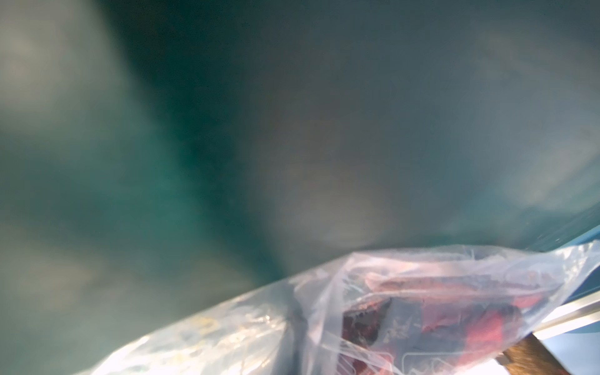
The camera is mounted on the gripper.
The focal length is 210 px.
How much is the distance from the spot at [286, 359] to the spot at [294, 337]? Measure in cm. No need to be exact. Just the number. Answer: 1
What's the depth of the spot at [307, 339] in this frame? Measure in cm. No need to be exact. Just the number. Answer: 9
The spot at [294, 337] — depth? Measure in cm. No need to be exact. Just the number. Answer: 8
